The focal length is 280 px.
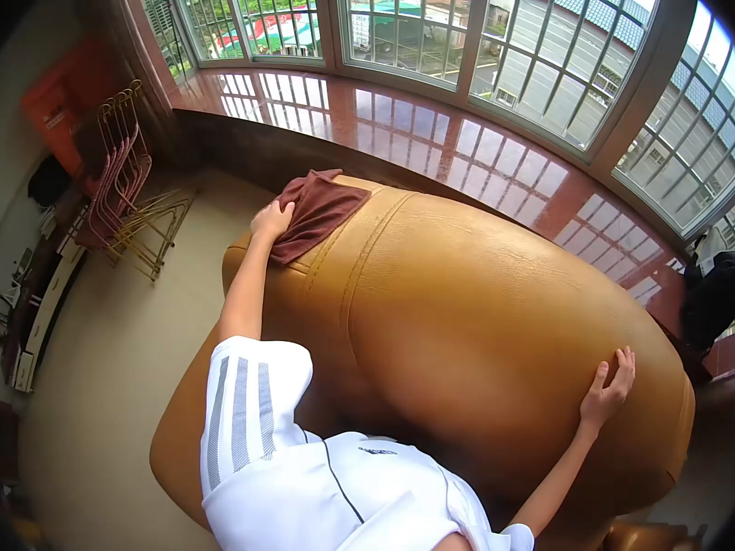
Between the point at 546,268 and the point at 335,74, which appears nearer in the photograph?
the point at 546,268

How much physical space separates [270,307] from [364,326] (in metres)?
0.168

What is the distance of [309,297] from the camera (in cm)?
42.6

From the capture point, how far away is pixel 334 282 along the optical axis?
1.371 feet

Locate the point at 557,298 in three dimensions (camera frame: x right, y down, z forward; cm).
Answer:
(26.8, 3.1, 33.4)

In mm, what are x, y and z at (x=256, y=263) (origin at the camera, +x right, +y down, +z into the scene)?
(-157, -18, 381)

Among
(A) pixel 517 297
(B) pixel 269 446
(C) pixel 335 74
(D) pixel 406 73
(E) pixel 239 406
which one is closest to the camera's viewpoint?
(B) pixel 269 446

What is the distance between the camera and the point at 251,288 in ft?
1.130

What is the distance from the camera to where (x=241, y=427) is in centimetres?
15.2

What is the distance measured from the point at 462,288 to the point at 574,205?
0.996m

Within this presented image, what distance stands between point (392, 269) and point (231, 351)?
0.798 feet

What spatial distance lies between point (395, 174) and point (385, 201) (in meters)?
0.555

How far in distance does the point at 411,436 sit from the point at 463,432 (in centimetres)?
11.2

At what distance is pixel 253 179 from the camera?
157.2cm

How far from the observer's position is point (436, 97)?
3.667ft

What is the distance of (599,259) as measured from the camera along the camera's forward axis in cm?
133.2

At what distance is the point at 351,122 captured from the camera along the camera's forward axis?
63.42 inches

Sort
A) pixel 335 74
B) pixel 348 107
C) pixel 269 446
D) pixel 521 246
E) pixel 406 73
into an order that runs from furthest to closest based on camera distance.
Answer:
1. pixel 348 107
2. pixel 335 74
3. pixel 406 73
4. pixel 521 246
5. pixel 269 446

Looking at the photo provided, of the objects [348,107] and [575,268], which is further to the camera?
[348,107]

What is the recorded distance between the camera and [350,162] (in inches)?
41.53

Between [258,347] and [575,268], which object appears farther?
[575,268]

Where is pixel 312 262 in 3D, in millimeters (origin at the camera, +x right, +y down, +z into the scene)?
(-86, -21, 441)

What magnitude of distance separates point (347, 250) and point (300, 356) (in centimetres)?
20.3
